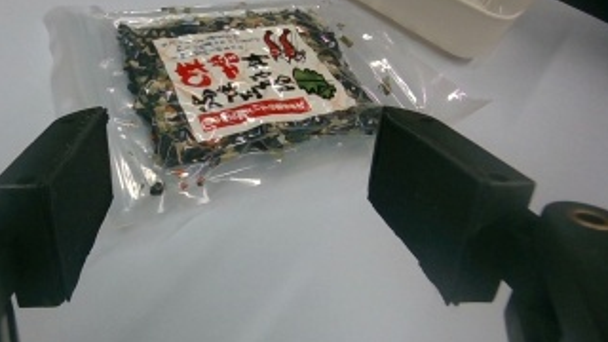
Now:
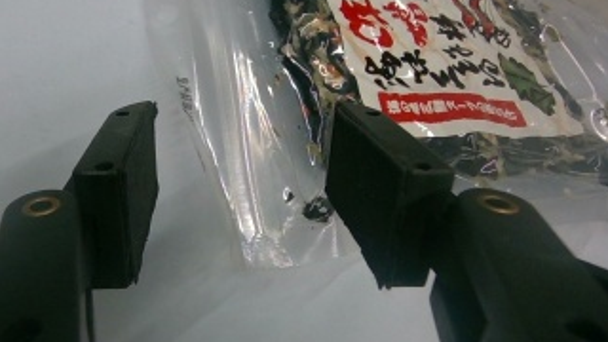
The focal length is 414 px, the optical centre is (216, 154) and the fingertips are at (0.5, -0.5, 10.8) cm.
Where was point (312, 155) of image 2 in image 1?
[154, 161]
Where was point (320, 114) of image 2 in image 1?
[159, 137]
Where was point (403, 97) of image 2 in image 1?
[216, 113]
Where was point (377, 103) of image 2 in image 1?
[198, 121]
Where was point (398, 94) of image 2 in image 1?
[213, 112]
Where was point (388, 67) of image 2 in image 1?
[208, 98]
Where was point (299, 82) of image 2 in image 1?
[147, 122]
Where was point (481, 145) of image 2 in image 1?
[269, 130]
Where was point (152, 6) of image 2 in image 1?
[59, 100]
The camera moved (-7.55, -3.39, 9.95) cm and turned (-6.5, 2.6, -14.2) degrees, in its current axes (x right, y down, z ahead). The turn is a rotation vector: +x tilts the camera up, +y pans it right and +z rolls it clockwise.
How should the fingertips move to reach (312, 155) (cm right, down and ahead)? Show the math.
In image 1: (154, 161)
Lens distortion: small
Without the rotation = (154, 161) rotated by (6.5, -2.6, 14.2) degrees = (140, 96)
Parallax in x = 140 − 312 = -172 px
Pixels from centre = 140 − 216 = -76 px
Depth = (focal length × move right − pixels from centre × move ahead) ÷ parallax = (414 × (-7.55) − (-76) × 9.95) ÷ (-172) = (-3125.7 − (-756.2)) ÷ (-172) = -2369.5 ÷ (-172) = 13.8 cm
Right of the camera = (x − centre x) × depth ÷ focal length = (312 − 216) × 13.8 ÷ 414 = 3.2 cm
Down from the camera = (y − centre y) × depth ÷ focal length = (155 − 154) × 13.8 ÷ 414 = 0.0 cm
From the fingertips = (right, down, depth) − fingertips = (3.2, 0.0, 13.8) − (0.5, -0.5, 10.8) = (2.7, 0.5, 3.0) cm
Is that point where the fingertips would close? no
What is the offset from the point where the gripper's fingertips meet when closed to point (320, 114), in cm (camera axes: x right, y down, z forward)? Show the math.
In image 1: (159, 137)
Lens distortion: small
Without the rotation = (159, 137) rotated by (6.5, -2.6, 14.2) degrees = (151, 74)
Parallax in x = 151 − 320 = -169 px
Pixels from centre = 151 − 216 = -65 px
Depth = (focal length × move right − pixels from centre × move ahead) ÷ parallax = (414 × (-7.55) − (-65) × 9.95) ÷ (-169) = (-3125.7 − (-646.75)) ÷ (-169) = -2478.95 ÷ (-169) = 14.7 cm
Right of the camera = (x − centre x) × depth ÷ focal length = (320 − 216) × 14.7 ÷ 414 = 3.7 cm
Down from the camera = (y − centre y) × depth ÷ focal length = (114 − 154) × 14.7 ÷ 414 = -1.4 cm
From the fingertips = (right, down, depth) − fingertips = (3.7, -1.4, 14.7) − (0.5, -0.5, 10.8) = (3.2, -0.9, 3.9) cm
Is that point where the fingertips would close? no
